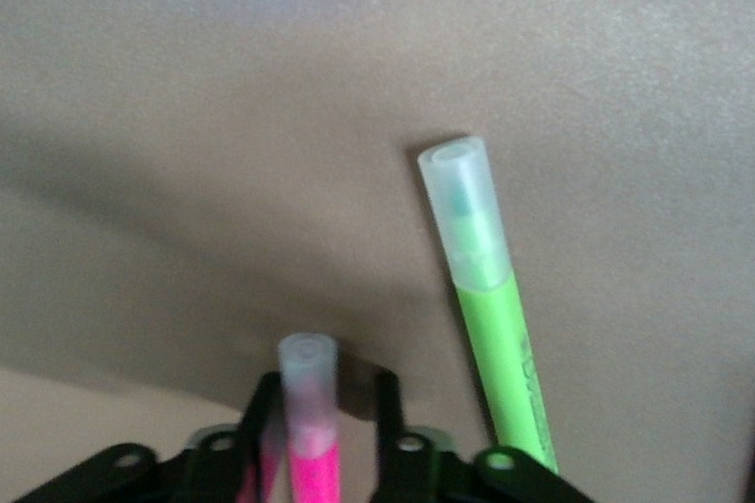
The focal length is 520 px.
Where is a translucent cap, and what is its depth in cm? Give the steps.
Location: (468, 226)
Endpoints: (449, 142), (481, 289)
Apparent size = √((481 - 449)² + (289 - 142)²) = 150 px
Actual size ≈ 3.8 cm
Distance from the camera = focal length · actual size / apparent size = 520 · 3.8 / 150 = 13.2 cm
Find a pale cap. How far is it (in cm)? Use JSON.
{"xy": [312, 440], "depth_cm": 15.5}
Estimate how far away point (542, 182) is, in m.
0.125
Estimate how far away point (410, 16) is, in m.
0.110
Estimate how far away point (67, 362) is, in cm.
15.4
